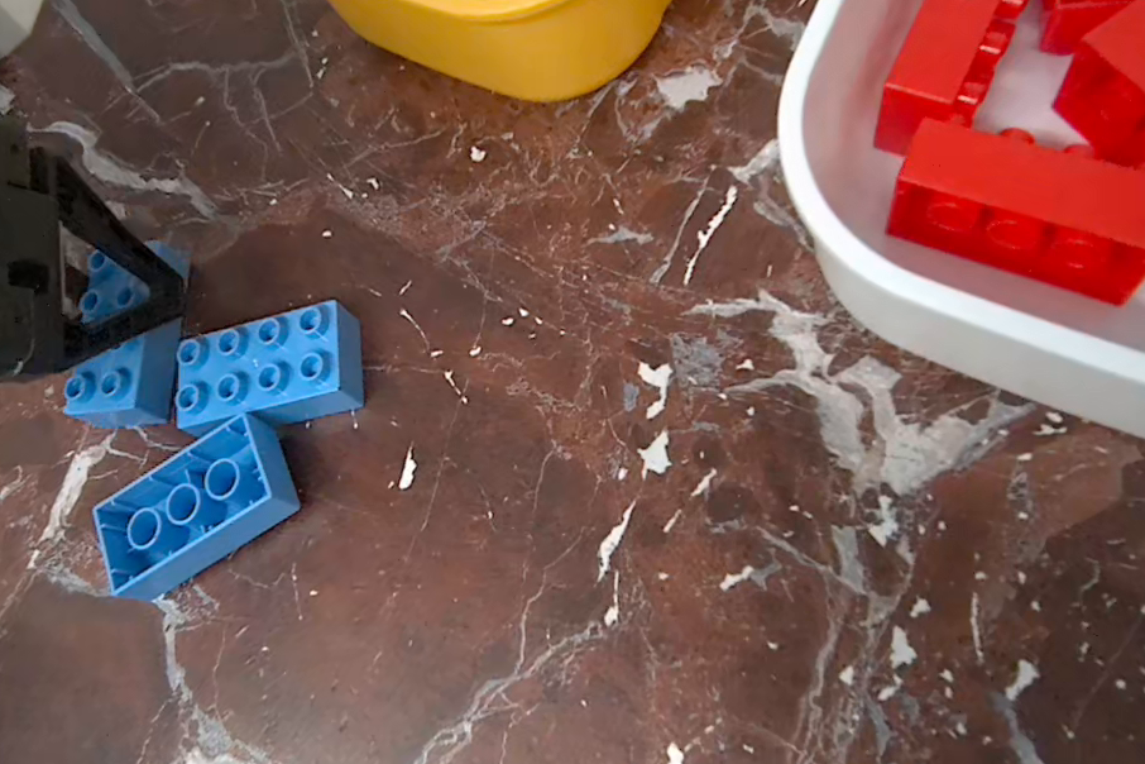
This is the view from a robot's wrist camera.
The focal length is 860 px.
Which has less clearance from the photo's top edge, the red lego near column 1064, row 218 or the blue lego near column 214, row 497?
Answer: the red lego
After swapping the positions of the red lego near column 1064, row 218 and the blue lego near column 214, row 497 in an editor, which side of the blue lego near column 214, row 497 is the red lego near column 1064, row 218 on, left or right?
Answer: left
If the wrist rolled 180 degrees so the camera is upside down, would the red lego near column 1064, row 218 show up to the left or right of the blue lego near column 214, row 497?
Answer: left
If this photo were flipped upside down, would the blue lego near column 214, row 497 appear above the red lego near column 1064, row 218?
Answer: yes
